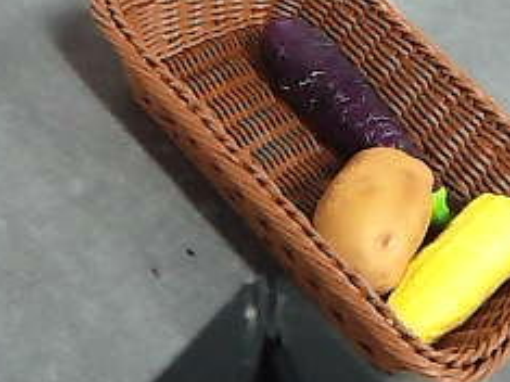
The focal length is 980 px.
Which is the narrower of the two in the real world, the brown potato or the basket @ x=185, y=16?
[1] the basket
[2] the brown potato

[2]

Look at the eggplant: is the basket @ x=185, y=16 to its left or its right in the photo?
[1] left
[2] right

[1]

Which direction, right or left, gets the brown potato over to the basket @ x=185, y=16?
[1] right
[2] left

[2]

When the brown potato is moved to the basket @ x=185, y=16, is the motion up or down in the image?
[1] down
[2] up

[2]

